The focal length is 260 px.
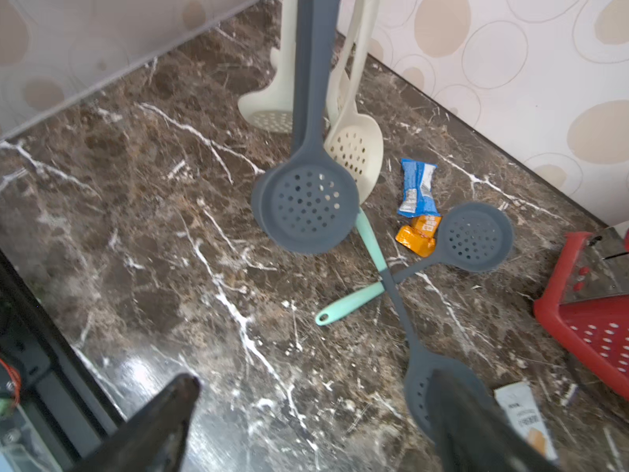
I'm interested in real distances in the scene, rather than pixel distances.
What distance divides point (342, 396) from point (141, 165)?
446 millimetres

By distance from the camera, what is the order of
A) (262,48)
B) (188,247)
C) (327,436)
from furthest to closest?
1. (262,48)
2. (188,247)
3. (327,436)

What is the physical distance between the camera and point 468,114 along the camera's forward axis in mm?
557

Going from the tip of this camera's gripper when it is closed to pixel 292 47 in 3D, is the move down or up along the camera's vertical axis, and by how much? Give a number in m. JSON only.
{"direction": "up", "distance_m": 0.207}

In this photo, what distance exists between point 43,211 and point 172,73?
1.022 feet

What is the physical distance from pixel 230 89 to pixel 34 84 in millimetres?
333

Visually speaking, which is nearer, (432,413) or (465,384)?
(432,413)

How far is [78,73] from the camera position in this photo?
497mm

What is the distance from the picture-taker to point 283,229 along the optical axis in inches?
11.31

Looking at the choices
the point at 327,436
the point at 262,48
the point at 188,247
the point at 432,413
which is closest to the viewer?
the point at 432,413

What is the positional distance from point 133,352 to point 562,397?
1.902 feet

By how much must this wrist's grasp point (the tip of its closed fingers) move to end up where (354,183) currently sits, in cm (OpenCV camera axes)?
(4.0, -9.9, 16.9)

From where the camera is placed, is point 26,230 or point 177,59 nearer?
point 26,230

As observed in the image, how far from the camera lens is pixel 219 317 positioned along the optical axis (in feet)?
1.177

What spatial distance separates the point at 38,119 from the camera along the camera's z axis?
48.1cm

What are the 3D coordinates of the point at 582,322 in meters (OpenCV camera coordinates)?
(0.351, 0.105, 0.344)

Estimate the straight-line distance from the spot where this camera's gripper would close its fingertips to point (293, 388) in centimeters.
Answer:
27.7

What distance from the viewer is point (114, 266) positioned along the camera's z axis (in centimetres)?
36.9

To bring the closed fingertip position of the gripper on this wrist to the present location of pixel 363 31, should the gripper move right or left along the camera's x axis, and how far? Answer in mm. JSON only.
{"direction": "right", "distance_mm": 34}

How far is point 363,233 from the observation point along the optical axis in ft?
1.305

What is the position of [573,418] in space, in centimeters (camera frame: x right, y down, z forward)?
(35.1, 23.1, 35.8)

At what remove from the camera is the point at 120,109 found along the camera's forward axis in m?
0.465

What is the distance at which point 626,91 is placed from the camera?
39.2 centimetres

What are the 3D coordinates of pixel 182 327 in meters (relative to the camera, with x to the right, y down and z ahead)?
(-0.175, 0.113, 0.350)

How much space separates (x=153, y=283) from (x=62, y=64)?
1.410 ft

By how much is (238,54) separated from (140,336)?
0.517 metres

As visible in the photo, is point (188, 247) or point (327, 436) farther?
point (188, 247)
